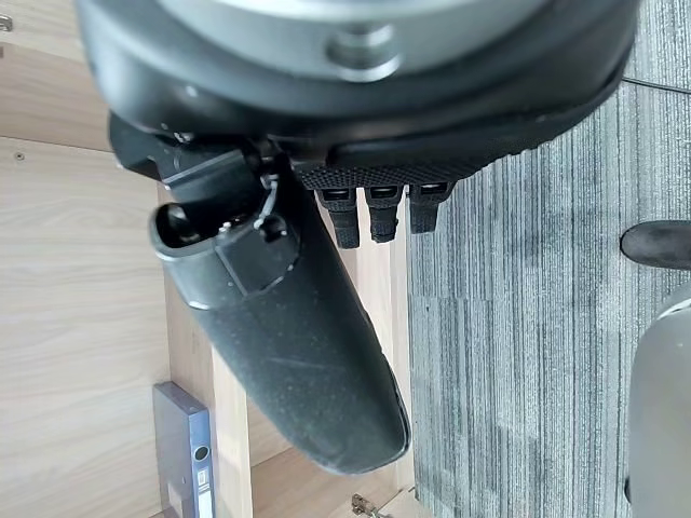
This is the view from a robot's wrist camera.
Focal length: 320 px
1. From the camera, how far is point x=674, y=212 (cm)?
46.0 centimetres
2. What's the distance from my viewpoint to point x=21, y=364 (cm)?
53.3 centimetres
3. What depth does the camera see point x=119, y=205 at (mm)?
630 millimetres
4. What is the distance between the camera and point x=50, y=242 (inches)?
22.0 inches
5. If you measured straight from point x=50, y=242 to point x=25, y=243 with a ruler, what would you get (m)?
0.032 metres
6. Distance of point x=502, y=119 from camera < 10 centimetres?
Yes
